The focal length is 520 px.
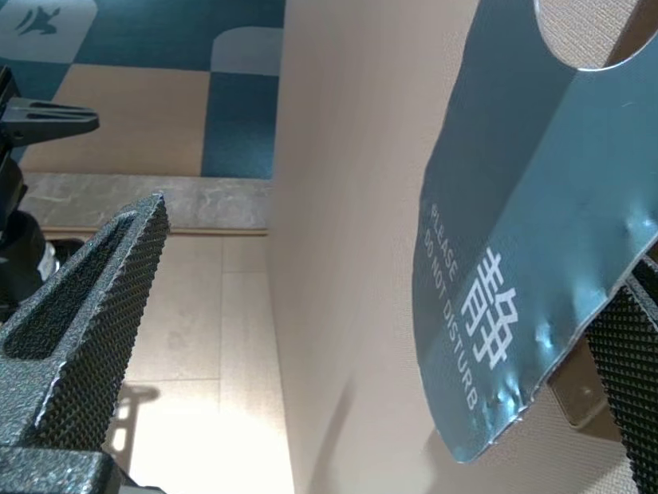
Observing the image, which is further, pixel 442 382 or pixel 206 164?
pixel 206 164

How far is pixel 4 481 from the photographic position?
55 millimetres

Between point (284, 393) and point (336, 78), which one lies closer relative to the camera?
point (336, 78)

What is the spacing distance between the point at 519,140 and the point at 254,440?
100.9cm

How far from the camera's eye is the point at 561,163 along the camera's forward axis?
0.10m

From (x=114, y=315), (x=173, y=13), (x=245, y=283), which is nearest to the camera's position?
(x=114, y=315)

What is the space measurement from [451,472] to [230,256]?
1.11 m

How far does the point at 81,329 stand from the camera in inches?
3.04

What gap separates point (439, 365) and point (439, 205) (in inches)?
1.95

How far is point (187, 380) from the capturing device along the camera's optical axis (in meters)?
1.09

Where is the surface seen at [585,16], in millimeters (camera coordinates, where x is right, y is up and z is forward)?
(83, 75, 167)

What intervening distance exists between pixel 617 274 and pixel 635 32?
3.44 inches

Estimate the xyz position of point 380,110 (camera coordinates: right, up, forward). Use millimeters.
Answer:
(41, 109, 413)

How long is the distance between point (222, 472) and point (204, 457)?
0.05 m

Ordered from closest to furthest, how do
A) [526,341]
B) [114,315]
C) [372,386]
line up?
1. [114,315]
2. [526,341]
3. [372,386]

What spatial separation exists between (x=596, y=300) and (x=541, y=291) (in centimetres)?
1.9

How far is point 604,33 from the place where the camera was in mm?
160

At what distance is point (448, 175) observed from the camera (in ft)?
0.51

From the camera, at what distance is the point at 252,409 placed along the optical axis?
41.91 inches

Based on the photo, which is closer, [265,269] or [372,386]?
[372,386]

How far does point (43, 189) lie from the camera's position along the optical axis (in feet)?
4.62

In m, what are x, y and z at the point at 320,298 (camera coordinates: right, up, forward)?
(-0.012, -0.068, 0.681)

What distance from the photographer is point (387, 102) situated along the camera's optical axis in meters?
0.39
